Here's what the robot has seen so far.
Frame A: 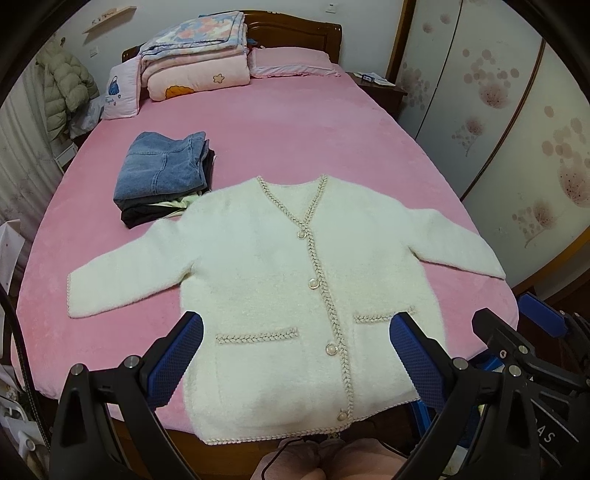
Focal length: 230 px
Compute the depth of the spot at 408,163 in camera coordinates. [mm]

741

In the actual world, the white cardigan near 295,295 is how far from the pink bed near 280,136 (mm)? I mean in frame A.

597

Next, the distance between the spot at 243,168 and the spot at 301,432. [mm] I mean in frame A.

695

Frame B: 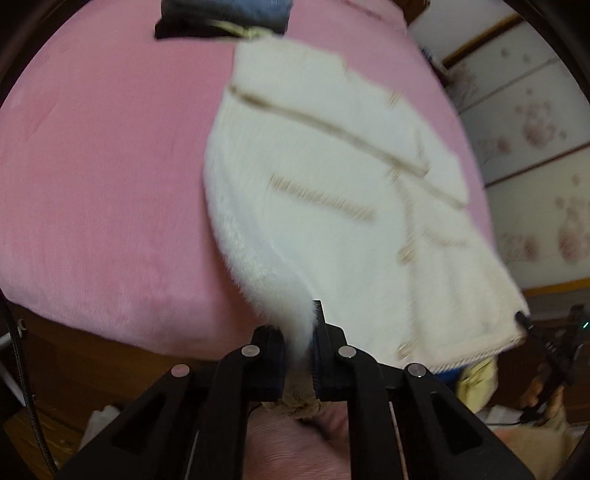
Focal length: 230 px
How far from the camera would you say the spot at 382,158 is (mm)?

390

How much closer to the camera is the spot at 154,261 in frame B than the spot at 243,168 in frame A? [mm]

441

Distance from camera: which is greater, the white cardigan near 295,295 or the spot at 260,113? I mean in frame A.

spot at 260,113

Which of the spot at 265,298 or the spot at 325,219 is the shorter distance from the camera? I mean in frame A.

spot at 265,298

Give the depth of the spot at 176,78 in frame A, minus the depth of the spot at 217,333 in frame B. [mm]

663

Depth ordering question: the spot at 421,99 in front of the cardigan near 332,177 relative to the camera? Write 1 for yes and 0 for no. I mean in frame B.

0

